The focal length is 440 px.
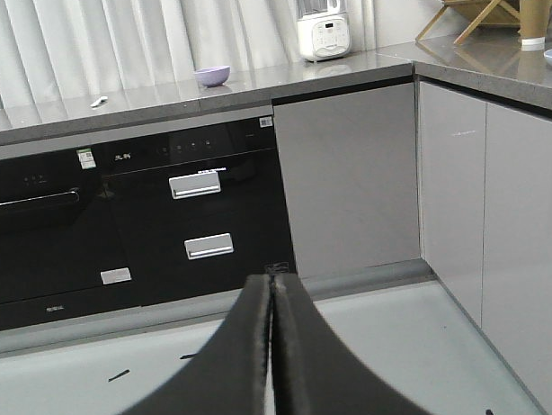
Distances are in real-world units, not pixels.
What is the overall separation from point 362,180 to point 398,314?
0.477 metres

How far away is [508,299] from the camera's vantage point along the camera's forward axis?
1.076m

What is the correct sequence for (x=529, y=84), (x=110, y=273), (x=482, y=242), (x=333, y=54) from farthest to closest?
(x=333, y=54)
(x=110, y=273)
(x=482, y=242)
(x=529, y=84)

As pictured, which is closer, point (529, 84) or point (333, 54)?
point (529, 84)

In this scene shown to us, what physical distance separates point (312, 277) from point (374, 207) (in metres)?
0.352

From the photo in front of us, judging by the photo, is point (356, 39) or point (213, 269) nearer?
point (213, 269)

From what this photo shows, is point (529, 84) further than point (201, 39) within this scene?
No

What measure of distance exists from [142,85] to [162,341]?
1.089 meters

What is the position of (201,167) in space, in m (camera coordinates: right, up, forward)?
(-0.247, 0.132, 1.473)

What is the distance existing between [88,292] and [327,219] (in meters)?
0.899

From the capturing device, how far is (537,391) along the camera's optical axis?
1.014 metres

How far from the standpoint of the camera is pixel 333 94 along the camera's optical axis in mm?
1416

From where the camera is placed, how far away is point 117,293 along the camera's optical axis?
5.362ft

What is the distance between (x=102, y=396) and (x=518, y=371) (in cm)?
119.5

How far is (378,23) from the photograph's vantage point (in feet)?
6.321

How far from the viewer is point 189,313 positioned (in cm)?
170.1

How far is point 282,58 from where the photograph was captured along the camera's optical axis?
195.4cm

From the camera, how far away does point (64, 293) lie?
161.4 cm

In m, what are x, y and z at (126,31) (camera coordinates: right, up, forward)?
(-0.634, 0.745, 1.876)

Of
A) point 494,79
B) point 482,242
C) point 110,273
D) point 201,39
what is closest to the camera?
point 494,79

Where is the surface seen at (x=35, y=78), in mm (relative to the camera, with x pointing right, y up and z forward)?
(-1034, 554, 1908)

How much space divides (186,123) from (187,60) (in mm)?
642

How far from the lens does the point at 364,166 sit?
4.972 ft
